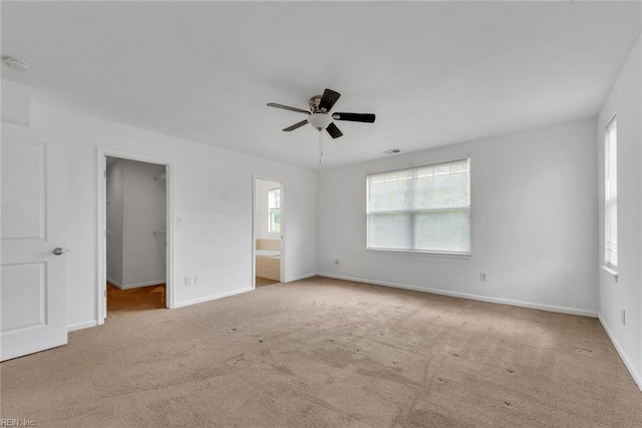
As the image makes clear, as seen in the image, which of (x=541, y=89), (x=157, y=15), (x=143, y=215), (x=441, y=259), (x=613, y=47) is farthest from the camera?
(x=143, y=215)

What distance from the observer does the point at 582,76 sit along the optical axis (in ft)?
8.23

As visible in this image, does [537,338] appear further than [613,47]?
Yes

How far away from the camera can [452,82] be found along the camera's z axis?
2.58 m

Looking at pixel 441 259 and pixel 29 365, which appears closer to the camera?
pixel 29 365

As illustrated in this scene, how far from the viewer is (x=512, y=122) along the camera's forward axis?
3.68m

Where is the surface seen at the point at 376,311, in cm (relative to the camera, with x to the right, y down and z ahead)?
(76, 132, 382)

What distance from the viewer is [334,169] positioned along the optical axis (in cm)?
625

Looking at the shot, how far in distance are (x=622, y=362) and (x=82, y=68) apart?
5.17m

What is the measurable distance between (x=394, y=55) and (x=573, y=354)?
3.05 metres

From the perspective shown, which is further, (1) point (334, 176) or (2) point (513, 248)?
(1) point (334, 176)

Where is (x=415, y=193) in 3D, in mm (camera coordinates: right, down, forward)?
(1698, -359, 5031)

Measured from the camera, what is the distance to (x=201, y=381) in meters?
2.11

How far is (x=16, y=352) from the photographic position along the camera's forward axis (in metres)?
2.46

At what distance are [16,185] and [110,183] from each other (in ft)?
11.7

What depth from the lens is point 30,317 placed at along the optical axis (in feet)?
8.41

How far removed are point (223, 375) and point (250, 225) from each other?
3141 mm

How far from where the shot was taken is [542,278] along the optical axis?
3.83m

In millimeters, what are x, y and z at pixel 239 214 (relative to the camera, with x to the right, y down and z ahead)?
(-1437, 0, 4938)

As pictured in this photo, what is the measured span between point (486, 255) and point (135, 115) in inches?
201

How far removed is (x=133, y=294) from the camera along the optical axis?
4.86 meters

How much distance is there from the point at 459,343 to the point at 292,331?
1.73m

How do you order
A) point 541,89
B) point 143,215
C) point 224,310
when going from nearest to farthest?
point 541,89 < point 224,310 < point 143,215
